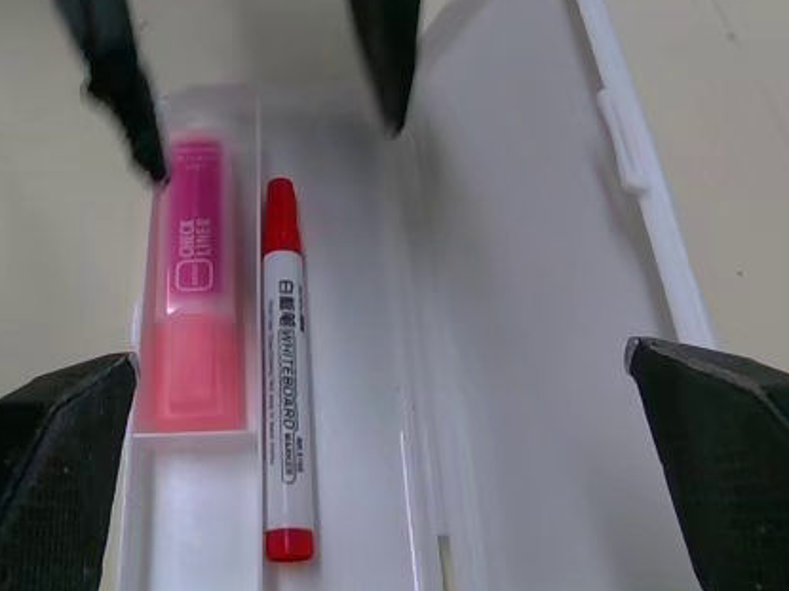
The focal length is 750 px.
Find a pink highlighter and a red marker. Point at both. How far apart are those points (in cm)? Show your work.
Pink highlighter: pixel (194, 331), depth ≈ 22.7 cm
Red marker: pixel (288, 354), depth ≈ 23.4 cm
Difference in the image plane ≈ 2.9 cm
Depth difference = 23.4 − 22.7 = 0.7 cm
Distance = √(difference in the image plane² + depth difference²) = √(2.9² + 0.7²) = 3.0 cm
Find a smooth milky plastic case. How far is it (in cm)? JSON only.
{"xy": [495, 249], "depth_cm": 21.3}
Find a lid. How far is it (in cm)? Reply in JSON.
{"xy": [506, 50], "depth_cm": 21.5}
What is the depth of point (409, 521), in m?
0.213
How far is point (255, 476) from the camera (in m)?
0.217
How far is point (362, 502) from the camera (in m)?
0.216
